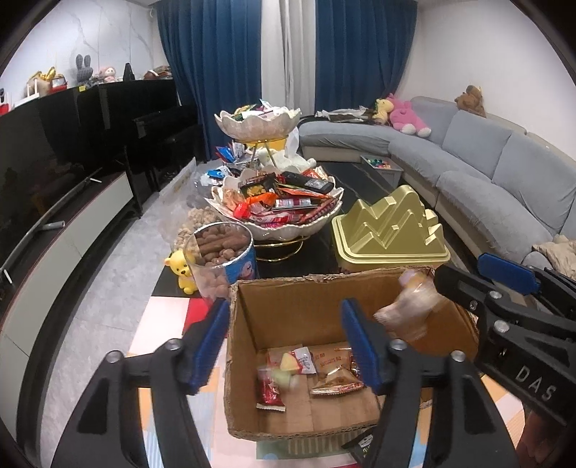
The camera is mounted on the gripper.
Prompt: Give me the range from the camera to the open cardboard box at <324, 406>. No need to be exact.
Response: Roughly 222 mm from the viewpoint.

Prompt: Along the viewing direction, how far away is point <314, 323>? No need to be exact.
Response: It's 259 mm away.

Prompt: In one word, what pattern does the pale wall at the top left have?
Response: Marbled

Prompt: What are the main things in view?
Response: An open cardboard box with a few packets inside, a tiered snack bowl, a tub of brown pieces, a gold-coloured plastic container, a grey sofa, blue curtains and a black gripper.

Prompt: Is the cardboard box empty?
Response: No, there are a few small packets inside it.

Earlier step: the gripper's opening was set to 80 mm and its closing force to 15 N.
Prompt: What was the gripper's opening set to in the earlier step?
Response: 80 mm

